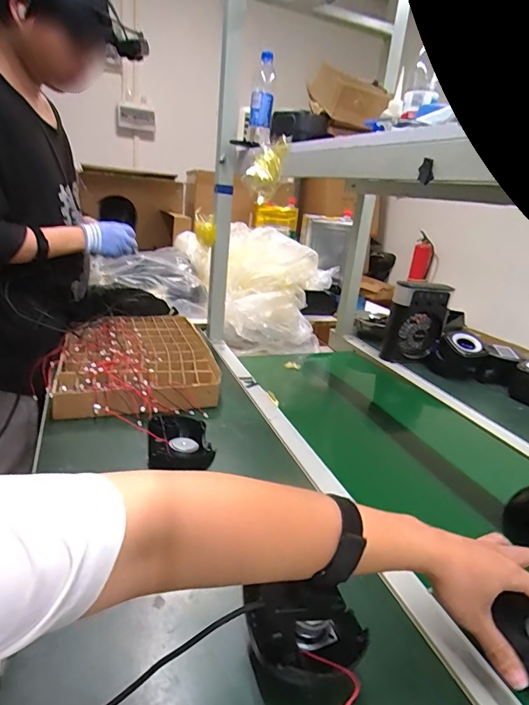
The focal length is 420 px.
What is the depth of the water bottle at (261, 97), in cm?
101.2
